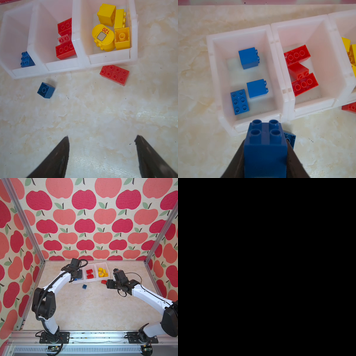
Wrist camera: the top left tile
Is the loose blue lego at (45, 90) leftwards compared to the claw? yes
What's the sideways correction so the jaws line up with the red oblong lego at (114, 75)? Just about 2.8 cm to the right.
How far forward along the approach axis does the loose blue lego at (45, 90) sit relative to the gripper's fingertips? Approximately 17.7 cm.
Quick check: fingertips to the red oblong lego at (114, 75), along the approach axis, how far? 15.3 cm ahead.
